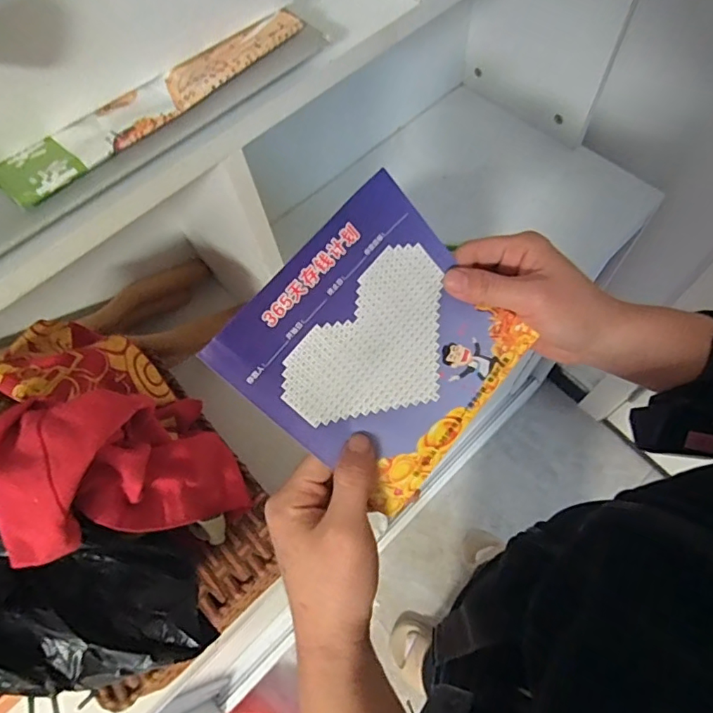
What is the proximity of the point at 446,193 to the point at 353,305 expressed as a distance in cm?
54.2

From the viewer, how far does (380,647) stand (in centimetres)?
118.3

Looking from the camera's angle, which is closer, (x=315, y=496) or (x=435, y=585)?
(x=315, y=496)

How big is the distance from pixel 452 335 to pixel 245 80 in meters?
0.20

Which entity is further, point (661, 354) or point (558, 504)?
point (558, 504)

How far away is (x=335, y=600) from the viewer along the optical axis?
262 millimetres

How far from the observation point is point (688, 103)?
0.78 meters

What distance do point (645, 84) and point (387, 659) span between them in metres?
1.26

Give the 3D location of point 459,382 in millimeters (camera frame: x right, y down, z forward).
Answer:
(64, 16, 309)

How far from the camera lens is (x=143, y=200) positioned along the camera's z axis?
0.985 feet

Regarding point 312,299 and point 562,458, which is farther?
point 562,458

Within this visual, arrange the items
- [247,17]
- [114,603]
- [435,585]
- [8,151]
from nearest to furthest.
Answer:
[8,151] < [247,17] < [114,603] < [435,585]

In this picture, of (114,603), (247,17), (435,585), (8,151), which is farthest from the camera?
(435,585)

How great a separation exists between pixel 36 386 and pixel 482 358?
1.068 feet

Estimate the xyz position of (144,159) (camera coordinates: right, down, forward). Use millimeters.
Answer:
(-117, -109, 281)

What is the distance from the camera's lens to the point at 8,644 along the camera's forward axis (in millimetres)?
354

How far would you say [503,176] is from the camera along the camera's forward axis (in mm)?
766

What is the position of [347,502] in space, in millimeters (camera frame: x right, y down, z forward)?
(-4, 77, 268)

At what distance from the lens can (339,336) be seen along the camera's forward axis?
0.952 ft

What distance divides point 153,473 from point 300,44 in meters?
0.32

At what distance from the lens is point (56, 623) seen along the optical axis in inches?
13.33

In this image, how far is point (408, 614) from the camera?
121.1cm

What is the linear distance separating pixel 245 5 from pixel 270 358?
8.39 inches
